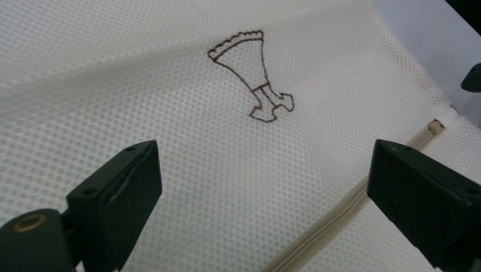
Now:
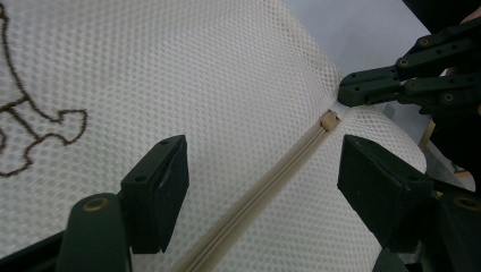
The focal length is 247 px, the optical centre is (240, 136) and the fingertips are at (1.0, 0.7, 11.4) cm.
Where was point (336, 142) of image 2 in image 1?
[442, 143]
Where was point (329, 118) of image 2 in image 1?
[435, 125]
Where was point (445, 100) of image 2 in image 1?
out of view
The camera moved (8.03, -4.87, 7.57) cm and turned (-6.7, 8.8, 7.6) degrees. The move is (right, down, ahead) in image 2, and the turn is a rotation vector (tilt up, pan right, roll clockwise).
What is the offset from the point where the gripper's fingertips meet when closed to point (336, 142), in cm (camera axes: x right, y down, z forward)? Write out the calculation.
Same point in image 1: (442, 143)
Lens distortion: small
Without the rotation = (442, 143) rotated by (6.7, -8.8, -7.6) degrees = (384, 93)
Shift in y = 93 - 142 = -49 px
Pixels from centre = 93 - 136 = -43 px
Depth = (focal length * move down - pixels from centre * move ahead) / shift = (247 * (-4.87) - (-43) * 7.57) / (-49) = (-1202.89 - (-325.51)) / (-49) = -877.38 / (-49) = 17.9 cm
Right of the camera = (x - centre x) * depth / focal length = (336 - 240) * 17.9 / 247 = 7.0 cm
Down from the camera = (y - centre y) * depth / focal length = (142 - 136) * 17.9 / 247 = 0.4 cm
From the fingertips = (right, down, depth) - fingertips = (7.0, 0.4, 17.9) - (1.0, 0.7, 11.4) = (6.0, -0.3, 6.5) cm
If I closed now, would that point be between the fingertips? no
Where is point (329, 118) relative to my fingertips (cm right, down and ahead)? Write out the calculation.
Same point in image 1: (435, 125)
Lens distortion: small
Without the rotation = (435, 125) rotated by (6.7, -8.8, -7.6) degrees = (378, 77)
Shift in x = 378 - 329 = 49 px
Pixels from centre = 378 - 240 = 138 px
Depth = (focal length * move right - pixels from centre * move ahead) / shift = (247 * 8.03 - 138 * 7.57) / 49 = (1983.41 - 1044.66) / 49 = 938.75 / 49 = 19.2 cm
Right of the camera = (x - centre x) * depth / focal length = (329 - 240) * 19.2 / 247 = 6.9 cm
Down from the camera = (y - centre y) * depth / focal length = (118 - 136) * 19.2 / 247 = -1.4 cm
From the fingertips = (right, down, depth) - fingertips = (6.9, -1.4, 19.2) - (1.0, 0.7, 11.4) = (5.9, -2.1, 7.8) cm
If I closed now, would that point be between the fingertips? no
